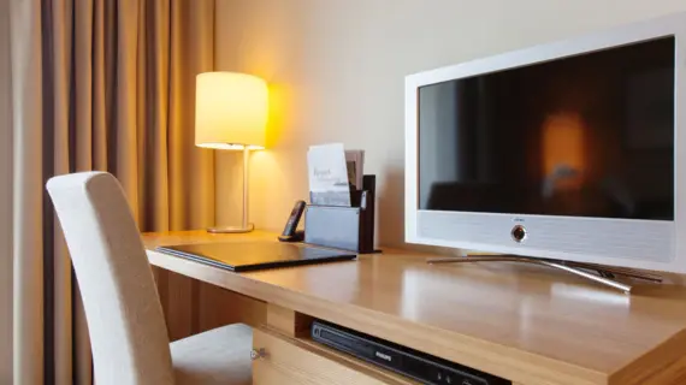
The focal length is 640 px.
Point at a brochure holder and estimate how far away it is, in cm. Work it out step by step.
Position in the image: (344, 221)
Edge pixels: (305, 242), (374, 205)
Span in pixels = √((374 − 305)² + (242 − 205)²) = 78 px
Actual span ≈ 20.2 cm
Distance = focal length × actual span / span in pixels = 640 × 20.2 / 78 = 165.7 cm
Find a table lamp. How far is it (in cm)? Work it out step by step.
Position in the image: (231, 120)
Edge pixels: (228, 72), (241, 231)
Span in pixels = √((241 − 228)² + (231 − 72)²) = 160 px
Actual span ≈ 51.4 cm
Distance = focal length × actual span / span in pixels = 640 × 51.4 / 160 = 205.6 cm
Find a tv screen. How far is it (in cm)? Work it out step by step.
Position in the image: (555, 136)
Edge pixels: (420, 155), (673, 122)
Span in pixels = √((673 − 420)² + (155 − 122)²) = 255 px
Actual span ≈ 50.4 cm
Distance = focal length × actual span / span in pixels = 640 × 50.4 / 255 = 126.5 cm
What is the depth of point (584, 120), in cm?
123.9
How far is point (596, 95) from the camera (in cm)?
122.6
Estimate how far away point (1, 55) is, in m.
2.08
